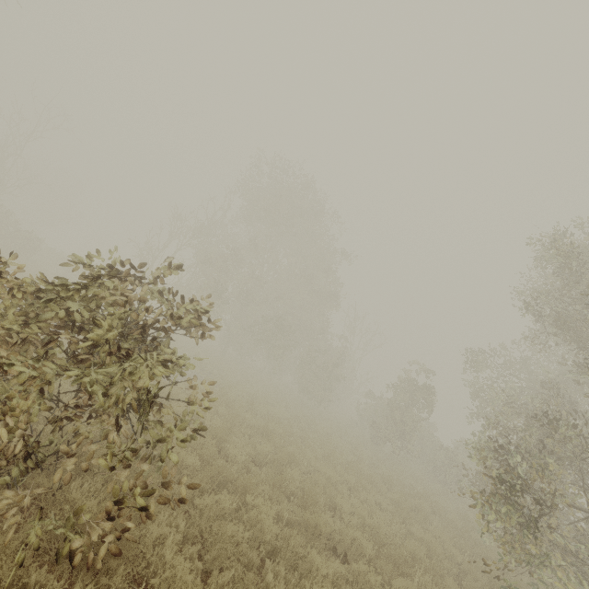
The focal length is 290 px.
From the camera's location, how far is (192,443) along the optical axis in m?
7.05

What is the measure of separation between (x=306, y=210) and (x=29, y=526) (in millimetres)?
23438

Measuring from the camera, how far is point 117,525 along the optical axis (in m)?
3.81

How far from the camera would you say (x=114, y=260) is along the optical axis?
4.58 meters

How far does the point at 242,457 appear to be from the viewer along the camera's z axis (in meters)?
7.81

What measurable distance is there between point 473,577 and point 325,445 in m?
6.25

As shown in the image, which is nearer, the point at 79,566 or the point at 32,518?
the point at 79,566

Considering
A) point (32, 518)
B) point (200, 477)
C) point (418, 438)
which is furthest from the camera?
point (418, 438)

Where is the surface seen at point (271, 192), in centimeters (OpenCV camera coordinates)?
(-205, -925, 2678)

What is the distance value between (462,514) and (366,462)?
424 cm

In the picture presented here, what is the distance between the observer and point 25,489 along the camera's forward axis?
4289mm

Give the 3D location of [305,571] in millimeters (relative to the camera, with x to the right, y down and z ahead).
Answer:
(184, 4814, 5109)

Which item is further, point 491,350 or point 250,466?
point 491,350

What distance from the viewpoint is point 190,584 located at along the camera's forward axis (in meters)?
3.40

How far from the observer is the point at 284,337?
25.2 metres

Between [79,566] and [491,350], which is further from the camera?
[491,350]

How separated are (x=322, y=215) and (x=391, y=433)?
55.4 feet

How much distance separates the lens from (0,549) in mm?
2871

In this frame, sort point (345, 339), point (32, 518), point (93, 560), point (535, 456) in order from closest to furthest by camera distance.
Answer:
1. point (93, 560)
2. point (32, 518)
3. point (535, 456)
4. point (345, 339)

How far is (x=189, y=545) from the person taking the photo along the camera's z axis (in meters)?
4.75

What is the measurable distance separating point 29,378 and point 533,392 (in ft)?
67.0

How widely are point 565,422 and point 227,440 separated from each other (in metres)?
10.1
